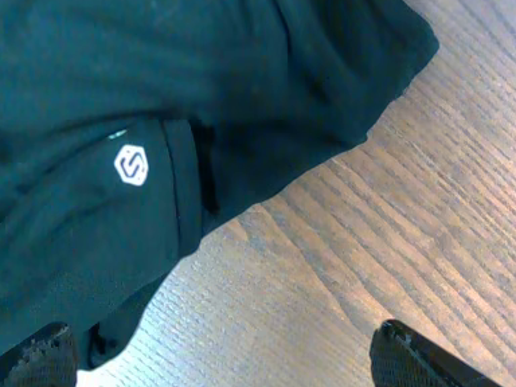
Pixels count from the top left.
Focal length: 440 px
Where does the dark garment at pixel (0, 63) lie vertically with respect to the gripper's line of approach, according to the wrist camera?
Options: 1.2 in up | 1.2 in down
1.2 in up
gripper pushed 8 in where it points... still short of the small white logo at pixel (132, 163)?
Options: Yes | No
No
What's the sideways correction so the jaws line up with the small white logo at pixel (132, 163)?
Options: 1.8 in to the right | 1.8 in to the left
1.8 in to the left
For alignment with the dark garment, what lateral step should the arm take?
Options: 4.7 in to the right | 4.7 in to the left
4.7 in to the left
